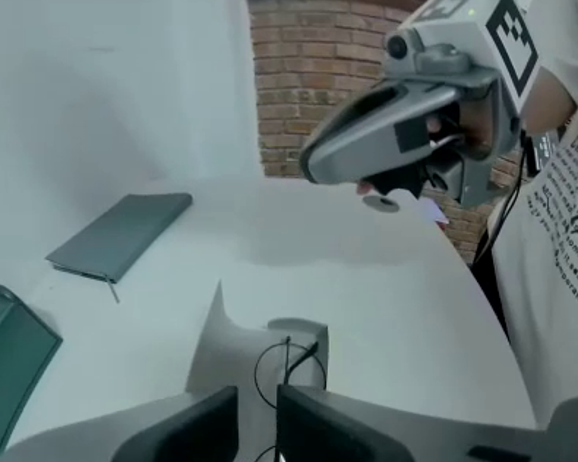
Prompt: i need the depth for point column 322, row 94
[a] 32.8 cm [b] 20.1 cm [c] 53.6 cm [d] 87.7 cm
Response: d

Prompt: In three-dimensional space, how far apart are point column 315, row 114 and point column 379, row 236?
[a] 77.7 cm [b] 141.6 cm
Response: a

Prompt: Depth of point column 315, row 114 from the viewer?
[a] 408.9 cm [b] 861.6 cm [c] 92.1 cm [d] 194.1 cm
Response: c

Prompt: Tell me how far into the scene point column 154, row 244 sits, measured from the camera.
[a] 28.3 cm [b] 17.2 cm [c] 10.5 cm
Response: a

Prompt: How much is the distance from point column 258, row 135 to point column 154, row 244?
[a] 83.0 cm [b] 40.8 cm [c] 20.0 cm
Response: a

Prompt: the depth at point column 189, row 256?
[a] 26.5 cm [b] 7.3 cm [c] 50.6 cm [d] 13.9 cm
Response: a

